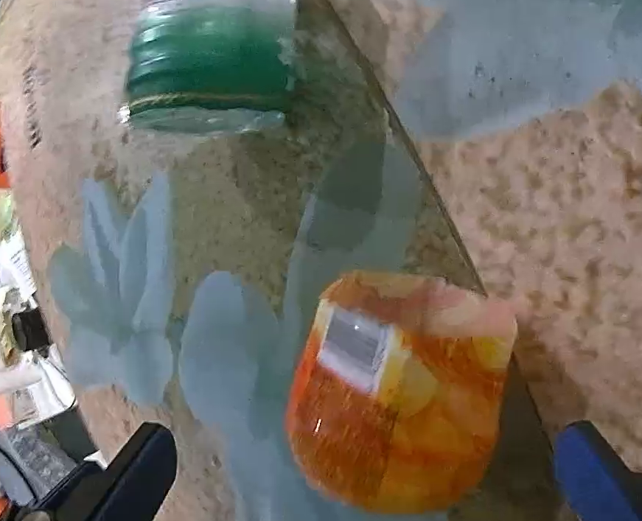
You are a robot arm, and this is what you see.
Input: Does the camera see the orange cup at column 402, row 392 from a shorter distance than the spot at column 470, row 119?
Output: Yes
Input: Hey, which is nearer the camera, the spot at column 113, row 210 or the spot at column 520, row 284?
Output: The spot at column 520, row 284
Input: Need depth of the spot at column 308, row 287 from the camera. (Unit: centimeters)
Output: ~18.8 centimetres
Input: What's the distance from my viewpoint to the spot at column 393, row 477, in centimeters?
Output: ~10.2 centimetres
